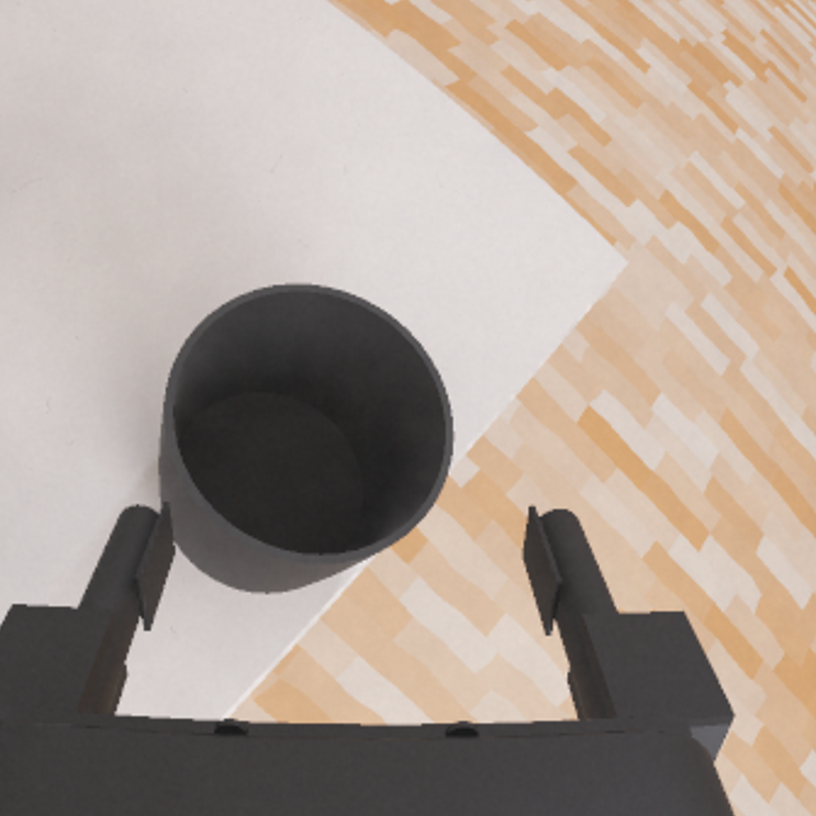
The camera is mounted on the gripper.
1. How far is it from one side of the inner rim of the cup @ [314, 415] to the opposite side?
approx. 81 millimeters
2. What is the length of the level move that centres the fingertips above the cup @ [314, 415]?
approx. 40 millimeters
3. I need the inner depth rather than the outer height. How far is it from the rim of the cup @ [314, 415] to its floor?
approx. 77 millimeters
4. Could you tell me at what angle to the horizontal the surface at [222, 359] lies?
approx. 88 degrees
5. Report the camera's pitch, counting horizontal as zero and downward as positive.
approx. 61 degrees
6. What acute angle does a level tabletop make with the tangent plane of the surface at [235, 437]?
approx. 0 degrees
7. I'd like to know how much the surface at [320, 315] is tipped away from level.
approx. 89 degrees
